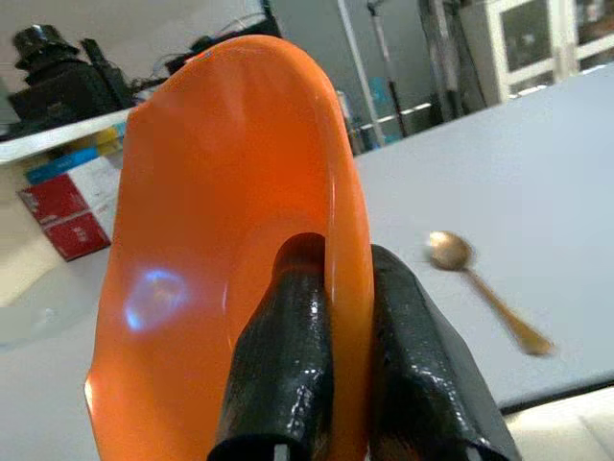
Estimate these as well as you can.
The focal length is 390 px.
[request] Which is closer to the camera if you compare the surface at <29, 288> and the gold spoon at <484, 290>?
[reply] The gold spoon at <484, 290>
[request] Let me know the depth of the surface at <338, 400>.
[reply] Roughly 6.2 centimeters
[request] Please compute the straight-line distance between the gold spoon at <484, 290> and the surface at <107, 427>.
[reply] Roughly 28.6 centimeters
[request] Need to know if the surface at <262, 40> is further from the camera than the surface at <35, 28>.
[reply] No
[request] Tell me the distance between the camera and the surface at <31, 35>.
[reply] Roughly 101.7 centimeters
